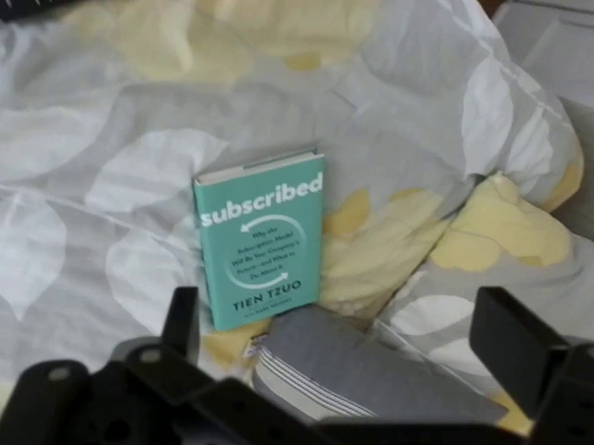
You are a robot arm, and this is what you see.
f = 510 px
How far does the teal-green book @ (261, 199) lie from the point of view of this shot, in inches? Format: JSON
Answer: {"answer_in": 24.0}
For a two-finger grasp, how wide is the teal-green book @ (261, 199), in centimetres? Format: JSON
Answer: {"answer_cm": 16.1}
